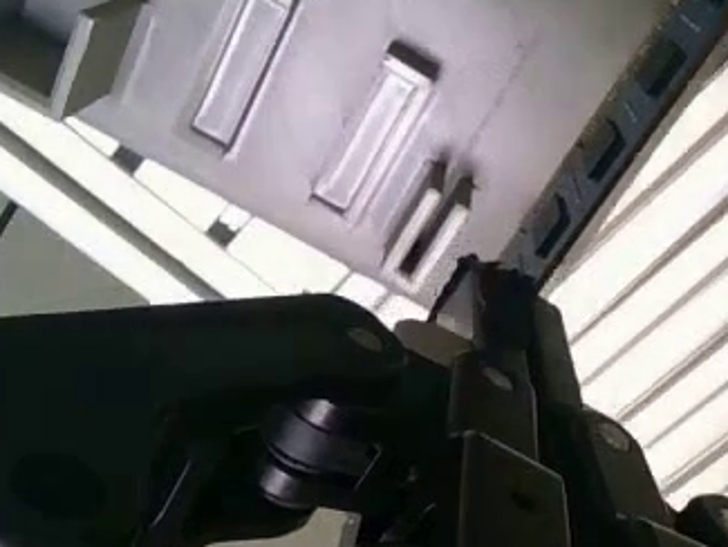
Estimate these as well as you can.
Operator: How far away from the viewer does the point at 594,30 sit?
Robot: 272 millimeters
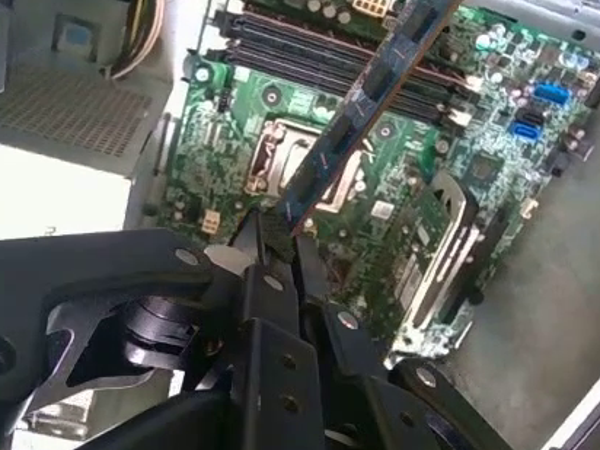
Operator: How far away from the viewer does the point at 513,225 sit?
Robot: 412 millimeters
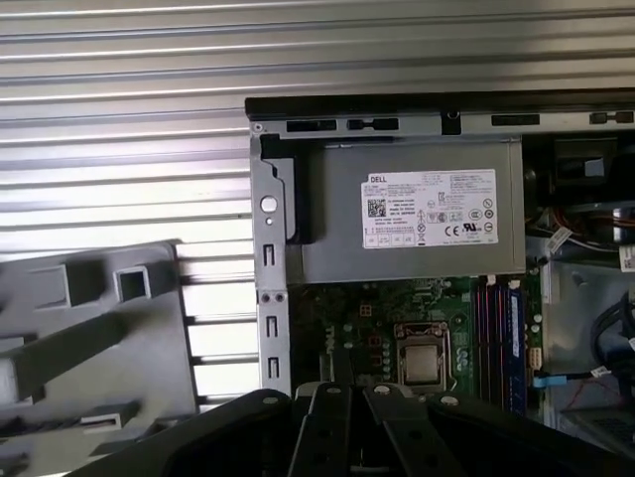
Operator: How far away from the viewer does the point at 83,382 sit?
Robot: 371 millimeters
